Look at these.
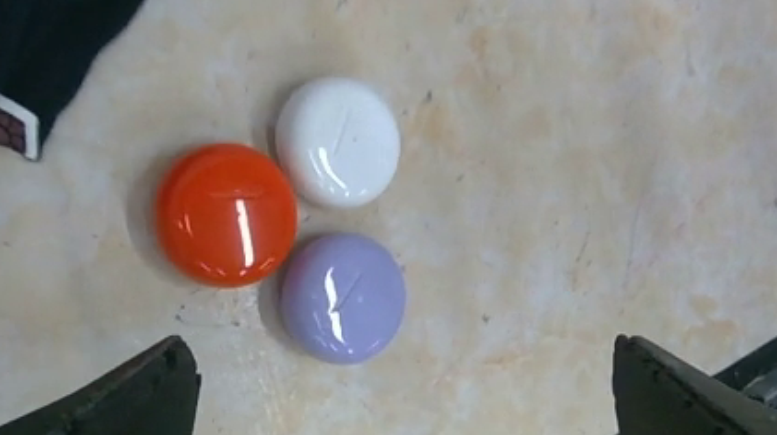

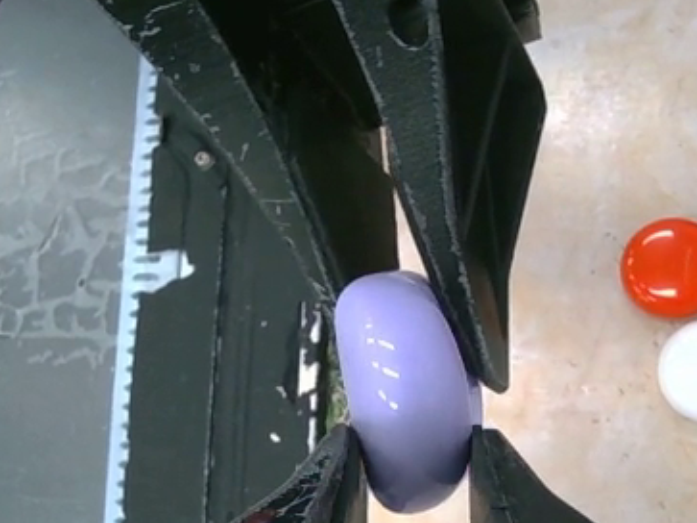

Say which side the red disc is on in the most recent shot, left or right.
right

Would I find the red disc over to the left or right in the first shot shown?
left

